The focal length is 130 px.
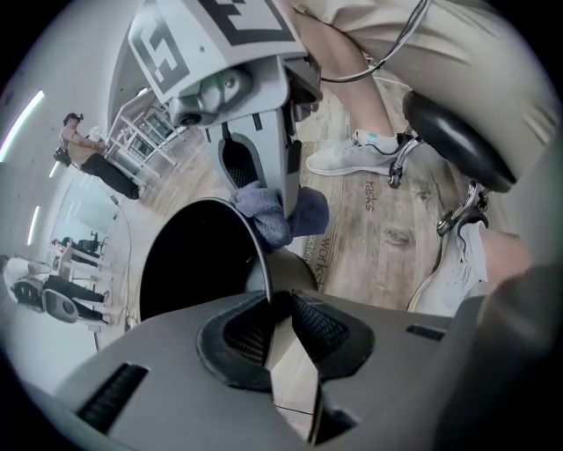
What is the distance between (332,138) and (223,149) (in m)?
0.543

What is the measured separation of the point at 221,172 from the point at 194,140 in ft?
5.470

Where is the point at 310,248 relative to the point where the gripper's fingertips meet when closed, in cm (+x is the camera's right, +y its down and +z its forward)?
(6.3, 0.6, 22.2)

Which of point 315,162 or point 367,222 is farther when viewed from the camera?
point 315,162

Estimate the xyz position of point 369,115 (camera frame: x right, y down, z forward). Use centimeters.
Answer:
(22.0, -27.6, 23.9)

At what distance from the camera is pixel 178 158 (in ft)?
3.777

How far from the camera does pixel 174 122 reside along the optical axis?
0.225ft

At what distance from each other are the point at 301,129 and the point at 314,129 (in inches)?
2.76

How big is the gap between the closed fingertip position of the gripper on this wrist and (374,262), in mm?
258

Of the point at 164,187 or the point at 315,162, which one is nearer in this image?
the point at 315,162

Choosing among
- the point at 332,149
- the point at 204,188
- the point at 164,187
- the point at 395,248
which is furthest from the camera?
the point at 164,187

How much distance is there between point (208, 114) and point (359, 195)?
38.0 centimetres

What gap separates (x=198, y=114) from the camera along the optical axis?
70 mm

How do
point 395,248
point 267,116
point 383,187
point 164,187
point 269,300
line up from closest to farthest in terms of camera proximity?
1. point 267,116
2. point 269,300
3. point 395,248
4. point 383,187
5. point 164,187

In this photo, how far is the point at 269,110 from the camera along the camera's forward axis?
6.4 centimetres

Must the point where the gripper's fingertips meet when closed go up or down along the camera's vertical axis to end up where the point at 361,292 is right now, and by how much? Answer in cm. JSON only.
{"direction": "down", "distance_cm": 9.4}

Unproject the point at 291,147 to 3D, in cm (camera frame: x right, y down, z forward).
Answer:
(0.7, -5.7, 8.8)

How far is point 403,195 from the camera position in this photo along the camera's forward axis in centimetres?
29.2

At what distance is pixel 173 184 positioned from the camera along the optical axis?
33.68 inches

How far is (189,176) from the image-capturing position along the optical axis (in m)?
0.783

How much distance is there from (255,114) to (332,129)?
0.622 meters

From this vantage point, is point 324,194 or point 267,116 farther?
point 324,194

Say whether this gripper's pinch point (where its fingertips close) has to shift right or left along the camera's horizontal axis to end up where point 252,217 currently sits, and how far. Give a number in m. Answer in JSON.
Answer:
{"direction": "left", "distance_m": 0.031}

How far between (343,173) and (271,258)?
38.4cm

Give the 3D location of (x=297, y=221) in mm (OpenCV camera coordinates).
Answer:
(17, -5, 146)

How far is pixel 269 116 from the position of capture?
0.067 metres

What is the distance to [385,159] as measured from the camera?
0.288m
